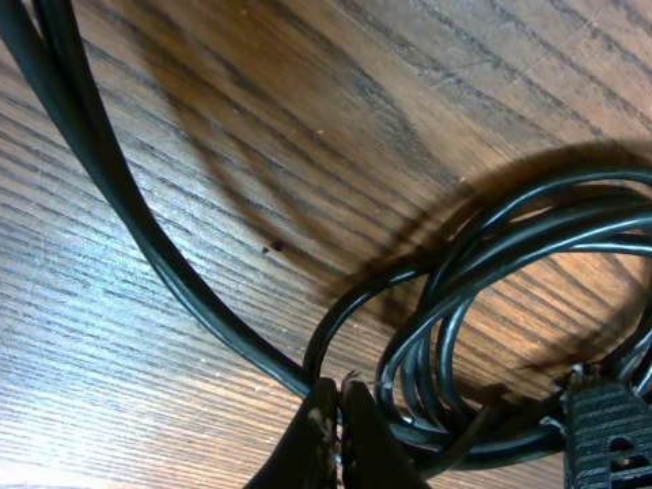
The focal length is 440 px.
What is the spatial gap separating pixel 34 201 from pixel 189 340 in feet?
0.16

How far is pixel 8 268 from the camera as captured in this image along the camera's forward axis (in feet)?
0.33

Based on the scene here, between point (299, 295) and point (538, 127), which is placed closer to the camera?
point (538, 127)

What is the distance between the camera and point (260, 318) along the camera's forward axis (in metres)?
0.12

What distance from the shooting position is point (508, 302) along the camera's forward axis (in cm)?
12.4

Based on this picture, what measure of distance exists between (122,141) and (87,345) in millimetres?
60

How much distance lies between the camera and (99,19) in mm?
75

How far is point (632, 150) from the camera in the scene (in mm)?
99

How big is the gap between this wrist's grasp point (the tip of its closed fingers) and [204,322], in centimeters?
3.6

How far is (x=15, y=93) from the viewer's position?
0.08 meters

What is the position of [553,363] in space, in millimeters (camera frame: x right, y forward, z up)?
(76, 144, -40)

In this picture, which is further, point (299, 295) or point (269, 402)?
point (269, 402)

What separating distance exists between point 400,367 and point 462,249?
0.04 metres

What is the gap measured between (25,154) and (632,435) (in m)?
0.16

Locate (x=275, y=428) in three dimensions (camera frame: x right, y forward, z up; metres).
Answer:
(-0.017, 0.147, -0.061)

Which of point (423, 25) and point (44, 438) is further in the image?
point (44, 438)

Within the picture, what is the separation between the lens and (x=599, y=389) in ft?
0.42

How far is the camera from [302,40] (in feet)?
0.26

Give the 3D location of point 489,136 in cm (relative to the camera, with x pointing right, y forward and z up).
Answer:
(3.5, 9.4, 2.3)

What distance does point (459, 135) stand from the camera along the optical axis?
0.306 feet

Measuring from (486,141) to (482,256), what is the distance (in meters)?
0.03

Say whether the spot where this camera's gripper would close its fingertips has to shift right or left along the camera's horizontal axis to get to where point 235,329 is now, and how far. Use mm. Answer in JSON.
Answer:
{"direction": "left", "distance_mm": 24}

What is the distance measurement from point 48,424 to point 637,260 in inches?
7.00

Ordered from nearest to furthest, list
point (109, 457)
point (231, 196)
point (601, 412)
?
1. point (231, 196)
2. point (601, 412)
3. point (109, 457)

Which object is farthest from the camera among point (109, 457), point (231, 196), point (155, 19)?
point (109, 457)

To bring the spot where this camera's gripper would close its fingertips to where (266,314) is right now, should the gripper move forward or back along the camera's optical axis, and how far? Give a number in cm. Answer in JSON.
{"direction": "forward", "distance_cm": 2.2}

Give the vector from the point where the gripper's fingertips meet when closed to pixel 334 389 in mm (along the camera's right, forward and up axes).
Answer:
(-1, -8, 5)
